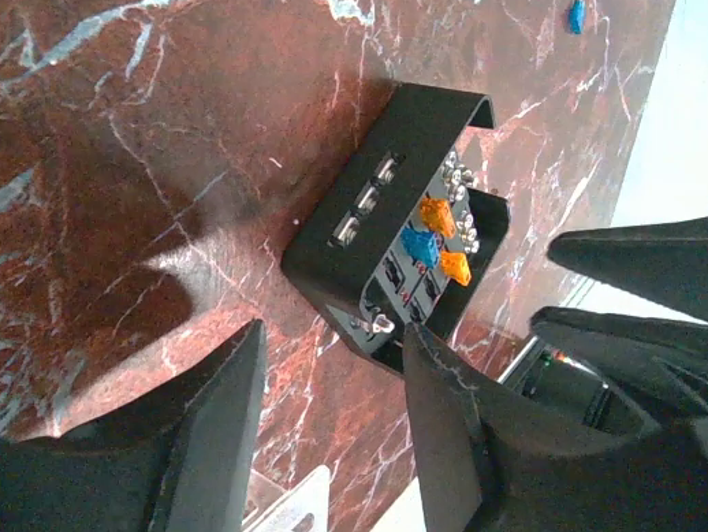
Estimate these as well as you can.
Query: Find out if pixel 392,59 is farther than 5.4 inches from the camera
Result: yes
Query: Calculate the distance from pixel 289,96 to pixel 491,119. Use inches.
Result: 3.0
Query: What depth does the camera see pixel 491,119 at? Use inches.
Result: 7.4
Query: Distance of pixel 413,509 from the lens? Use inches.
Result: 15.0
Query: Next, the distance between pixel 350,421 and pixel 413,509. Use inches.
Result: 6.6
